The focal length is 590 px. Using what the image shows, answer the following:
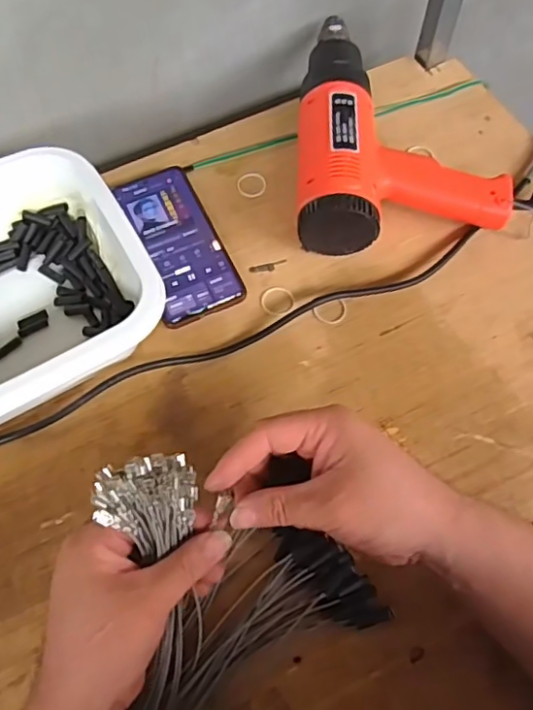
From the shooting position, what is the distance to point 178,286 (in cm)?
52.3

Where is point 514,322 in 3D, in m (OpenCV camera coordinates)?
(0.211, -0.028, 0.509)

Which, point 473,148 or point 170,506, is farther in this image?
point 473,148

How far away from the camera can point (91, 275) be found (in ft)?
1.684

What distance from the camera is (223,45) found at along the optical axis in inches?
24.25

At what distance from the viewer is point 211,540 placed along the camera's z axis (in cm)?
36.7

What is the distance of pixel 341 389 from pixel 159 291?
16.6 cm

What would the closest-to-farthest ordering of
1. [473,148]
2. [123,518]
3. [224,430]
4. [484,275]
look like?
[123,518] → [224,430] → [484,275] → [473,148]

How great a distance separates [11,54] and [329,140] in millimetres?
294

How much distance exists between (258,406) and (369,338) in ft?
0.368

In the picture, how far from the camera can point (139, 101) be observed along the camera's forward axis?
2.027 feet

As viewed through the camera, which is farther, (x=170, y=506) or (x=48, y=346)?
(x=48, y=346)

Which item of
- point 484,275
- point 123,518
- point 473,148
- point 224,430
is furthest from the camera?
point 473,148

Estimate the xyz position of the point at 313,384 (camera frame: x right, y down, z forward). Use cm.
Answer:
(3.8, 2.4, 48.7)

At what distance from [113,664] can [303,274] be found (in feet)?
1.117

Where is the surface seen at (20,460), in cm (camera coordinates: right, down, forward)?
(-19.5, 8.3, 47.0)

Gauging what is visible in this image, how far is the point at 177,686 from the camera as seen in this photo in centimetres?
38.3

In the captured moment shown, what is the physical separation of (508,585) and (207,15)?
55.9 centimetres

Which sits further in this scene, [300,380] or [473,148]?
[473,148]

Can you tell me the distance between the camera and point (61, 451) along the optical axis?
0.472 meters

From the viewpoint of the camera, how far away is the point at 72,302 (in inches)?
19.71

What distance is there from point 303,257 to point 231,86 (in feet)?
0.846

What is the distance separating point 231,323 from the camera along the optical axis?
0.515m
